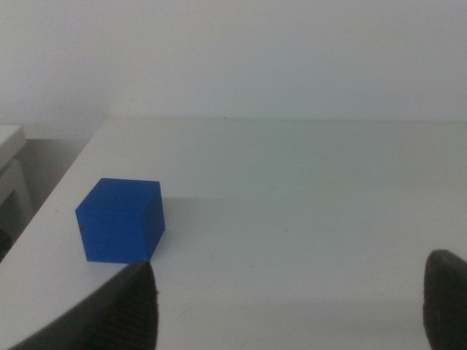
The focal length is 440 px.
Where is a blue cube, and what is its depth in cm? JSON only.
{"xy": [120, 221], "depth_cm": 34.4}
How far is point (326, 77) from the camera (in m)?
0.605
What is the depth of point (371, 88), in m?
0.614
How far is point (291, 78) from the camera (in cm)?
60.6
